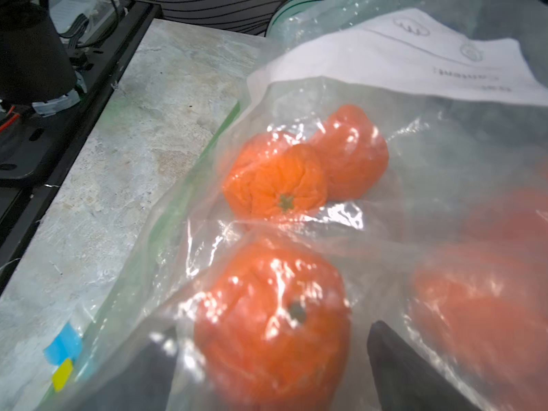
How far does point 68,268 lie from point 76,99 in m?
0.152

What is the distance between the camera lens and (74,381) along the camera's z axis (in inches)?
4.25

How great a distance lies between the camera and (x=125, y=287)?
13.9 centimetres

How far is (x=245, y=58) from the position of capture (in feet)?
1.157

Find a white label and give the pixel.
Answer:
(412, 60)

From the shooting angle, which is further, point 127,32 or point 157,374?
point 127,32

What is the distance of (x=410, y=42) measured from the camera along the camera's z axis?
0.401 ft

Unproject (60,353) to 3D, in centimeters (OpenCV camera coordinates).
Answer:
(-10.9, 7.0, 11.5)

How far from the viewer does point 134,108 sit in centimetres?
23.6

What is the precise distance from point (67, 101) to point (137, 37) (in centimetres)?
18.7

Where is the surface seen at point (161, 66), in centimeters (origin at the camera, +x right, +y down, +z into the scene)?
(-14.6, -16.8, 29.3)

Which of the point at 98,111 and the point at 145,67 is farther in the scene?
the point at 145,67

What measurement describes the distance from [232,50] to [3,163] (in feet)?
1.022

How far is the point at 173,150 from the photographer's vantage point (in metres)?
0.214

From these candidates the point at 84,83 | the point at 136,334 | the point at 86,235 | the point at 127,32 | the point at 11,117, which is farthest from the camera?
the point at 127,32

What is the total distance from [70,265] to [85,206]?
1.70 inches

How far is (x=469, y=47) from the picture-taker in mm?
125

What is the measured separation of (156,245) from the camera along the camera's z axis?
0.509 ft
